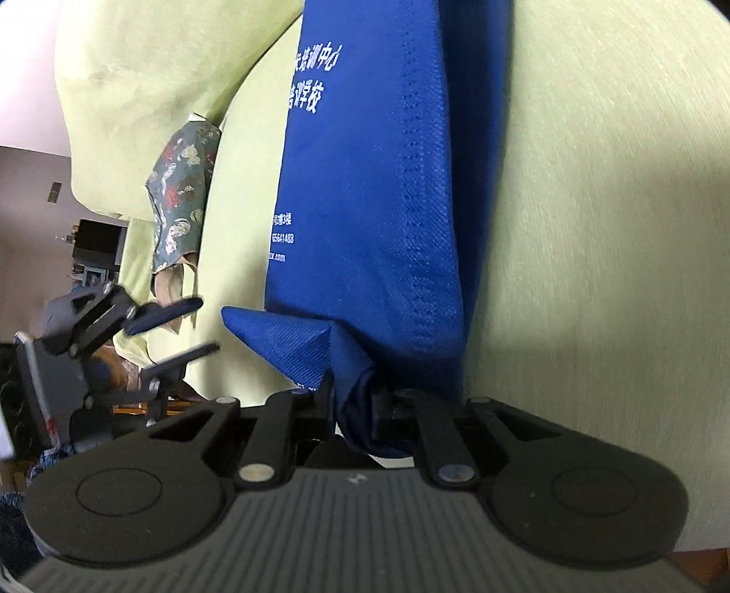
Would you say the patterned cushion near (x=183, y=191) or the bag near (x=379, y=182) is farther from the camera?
the patterned cushion
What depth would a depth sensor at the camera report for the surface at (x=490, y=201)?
12.4 cm
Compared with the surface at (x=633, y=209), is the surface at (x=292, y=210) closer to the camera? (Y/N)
N
